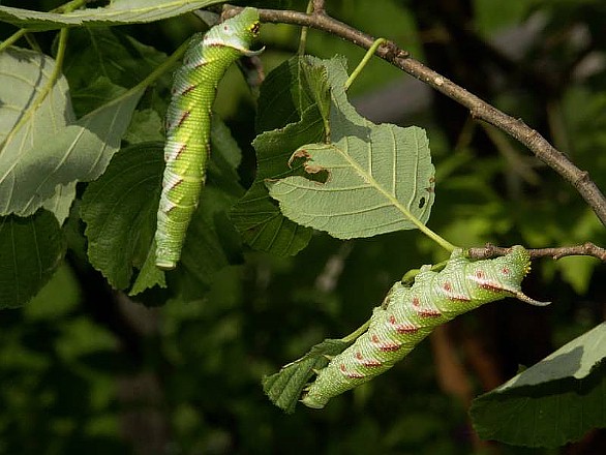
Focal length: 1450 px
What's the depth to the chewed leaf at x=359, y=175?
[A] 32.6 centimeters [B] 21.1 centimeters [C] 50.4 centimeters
[A]
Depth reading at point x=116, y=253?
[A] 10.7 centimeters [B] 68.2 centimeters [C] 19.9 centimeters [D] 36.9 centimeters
[D]
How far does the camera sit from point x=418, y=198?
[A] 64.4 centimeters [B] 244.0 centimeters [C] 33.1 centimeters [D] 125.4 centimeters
[C]
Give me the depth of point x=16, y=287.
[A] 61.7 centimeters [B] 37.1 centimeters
[B]
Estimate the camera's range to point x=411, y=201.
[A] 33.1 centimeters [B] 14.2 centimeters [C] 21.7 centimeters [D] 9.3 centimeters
[A]
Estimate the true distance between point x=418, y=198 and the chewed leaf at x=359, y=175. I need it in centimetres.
1.5 centimeters
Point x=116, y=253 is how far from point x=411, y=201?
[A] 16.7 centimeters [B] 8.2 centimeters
[B]
